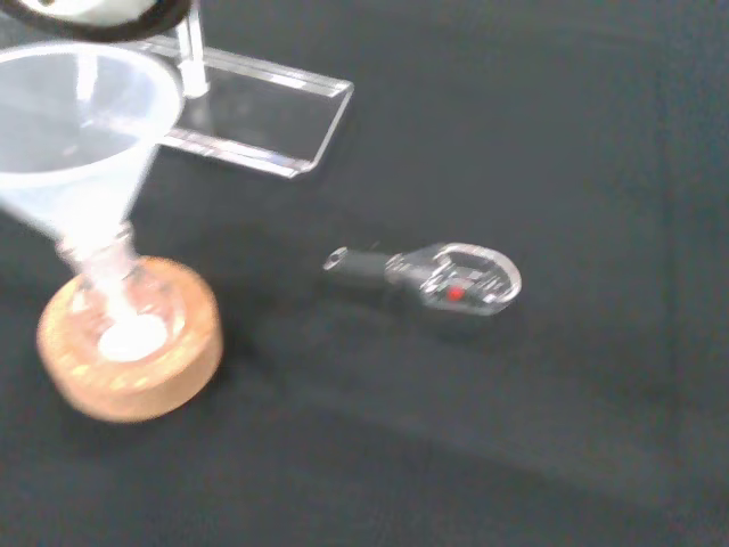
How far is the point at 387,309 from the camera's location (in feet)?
1.27

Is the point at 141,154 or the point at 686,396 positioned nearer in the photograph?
the point at 141,154

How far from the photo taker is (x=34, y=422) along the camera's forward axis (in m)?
0.33

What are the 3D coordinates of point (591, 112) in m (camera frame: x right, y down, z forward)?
(0.166, -0.120, 0.518)

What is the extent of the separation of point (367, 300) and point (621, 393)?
143mm

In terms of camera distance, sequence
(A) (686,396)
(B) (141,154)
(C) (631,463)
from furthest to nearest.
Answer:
(A) (686,396)
(C) (631,463)
(B) (141,154)

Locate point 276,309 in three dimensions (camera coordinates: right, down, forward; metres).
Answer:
(-0.050, 0.019, 0.380)

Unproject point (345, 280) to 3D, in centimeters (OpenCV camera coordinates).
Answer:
(-1.3, 0.4, 39.7)

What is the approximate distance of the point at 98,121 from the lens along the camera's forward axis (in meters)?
0.25

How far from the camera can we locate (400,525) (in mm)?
314

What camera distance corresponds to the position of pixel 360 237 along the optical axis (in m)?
0.42

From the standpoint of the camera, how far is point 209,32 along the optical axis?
21.08 inches

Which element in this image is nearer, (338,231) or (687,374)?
(687,374)

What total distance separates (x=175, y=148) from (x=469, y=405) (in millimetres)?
249

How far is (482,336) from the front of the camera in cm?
38.2

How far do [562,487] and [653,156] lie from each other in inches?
10.53

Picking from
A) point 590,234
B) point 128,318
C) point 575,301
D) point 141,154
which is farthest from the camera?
point 590,234

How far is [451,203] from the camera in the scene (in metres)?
0.45

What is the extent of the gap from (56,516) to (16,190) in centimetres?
15.7

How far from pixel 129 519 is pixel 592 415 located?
0.23 meters

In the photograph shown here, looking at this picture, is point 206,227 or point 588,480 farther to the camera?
point 206,227

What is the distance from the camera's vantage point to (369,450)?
33.4 centimetres

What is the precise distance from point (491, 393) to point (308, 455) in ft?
0.33
